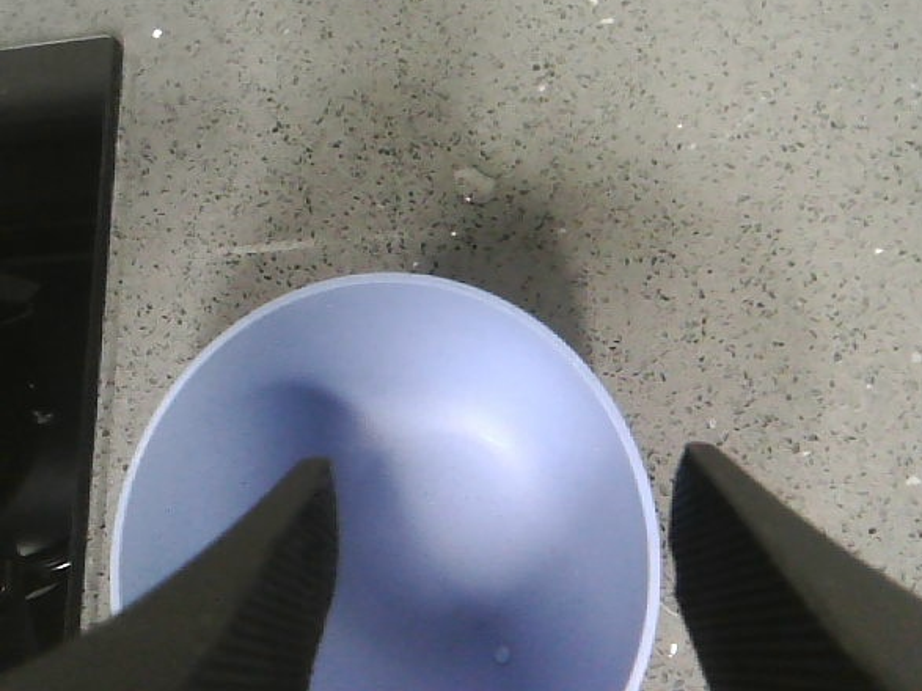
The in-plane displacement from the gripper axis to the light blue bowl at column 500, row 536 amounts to 0.2cm left and 9.4cm down.
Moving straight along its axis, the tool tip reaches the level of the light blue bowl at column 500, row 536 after 11.5cm.
